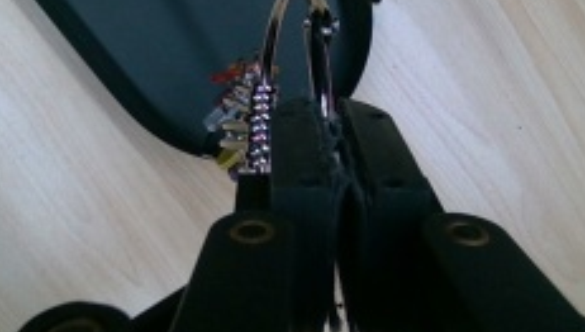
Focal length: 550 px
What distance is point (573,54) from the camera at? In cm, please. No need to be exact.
36 cm
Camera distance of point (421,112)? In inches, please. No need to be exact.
14 in
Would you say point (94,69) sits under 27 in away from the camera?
Yes
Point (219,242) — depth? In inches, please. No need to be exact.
3 in
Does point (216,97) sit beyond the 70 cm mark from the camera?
No
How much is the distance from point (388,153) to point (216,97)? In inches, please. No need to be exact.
10 in
